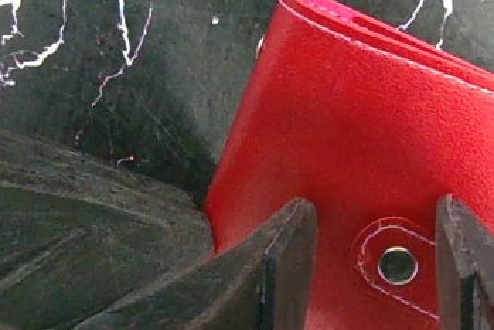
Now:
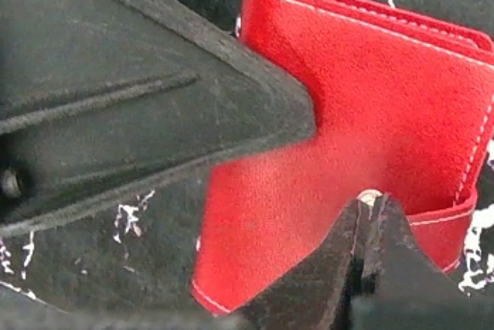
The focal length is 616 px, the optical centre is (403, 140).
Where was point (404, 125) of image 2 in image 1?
hidden
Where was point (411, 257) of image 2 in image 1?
on the gripper
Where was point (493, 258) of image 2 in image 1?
out of view
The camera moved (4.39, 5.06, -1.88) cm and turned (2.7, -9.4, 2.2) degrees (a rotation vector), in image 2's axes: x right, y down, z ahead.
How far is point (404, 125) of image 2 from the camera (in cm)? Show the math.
In image 1: hidden, so can't triangulate
Depth ≈ 16.8 cm
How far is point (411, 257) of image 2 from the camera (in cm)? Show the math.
In image 1: it moves with the camera, so can't triangulate
Depth ≈ 10.3 cm
